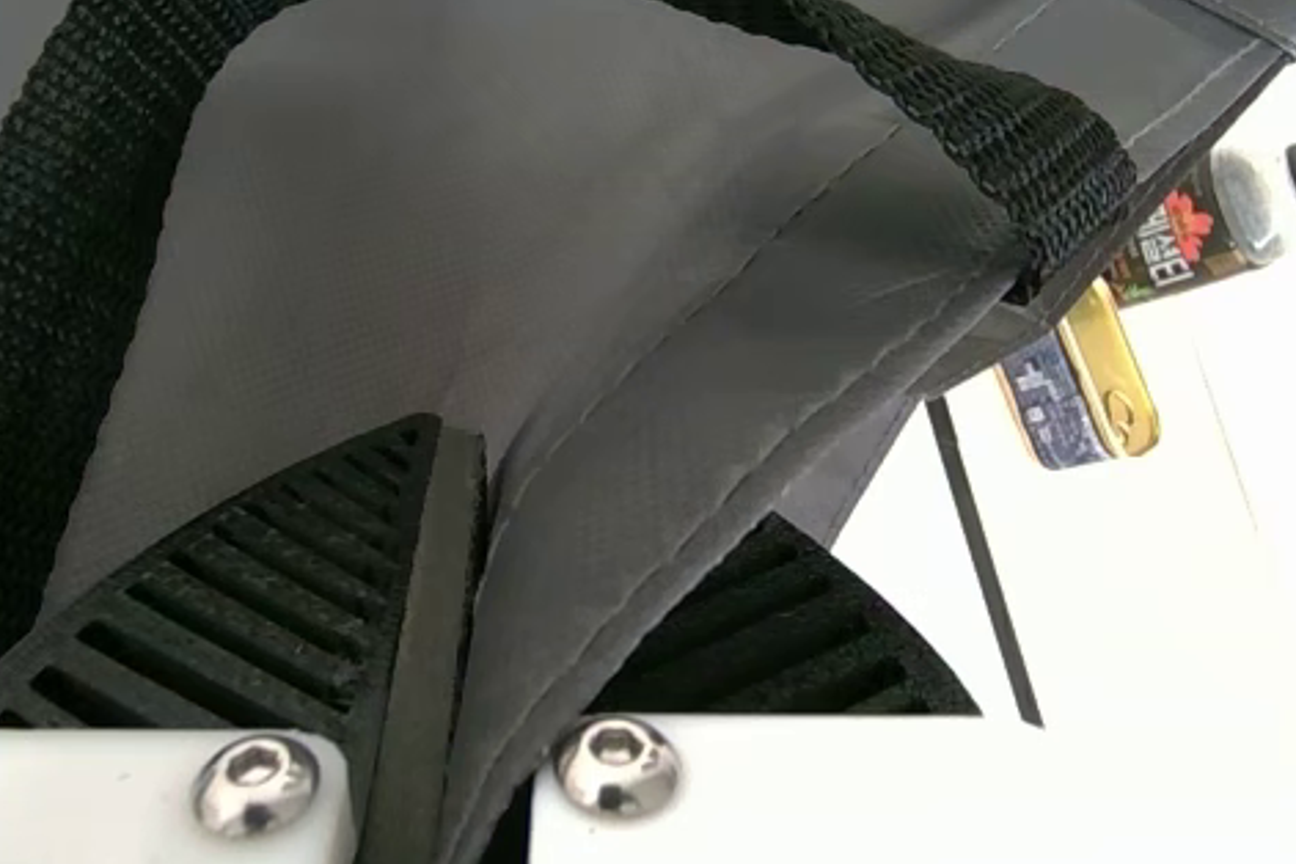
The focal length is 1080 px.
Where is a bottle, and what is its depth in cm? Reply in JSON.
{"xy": [1245, 204], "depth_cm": 51.8}
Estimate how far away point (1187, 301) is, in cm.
70.8
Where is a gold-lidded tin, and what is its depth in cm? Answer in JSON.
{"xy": [1074, 389], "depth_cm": 54.1}
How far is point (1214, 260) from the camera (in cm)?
52.7
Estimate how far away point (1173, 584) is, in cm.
61.8
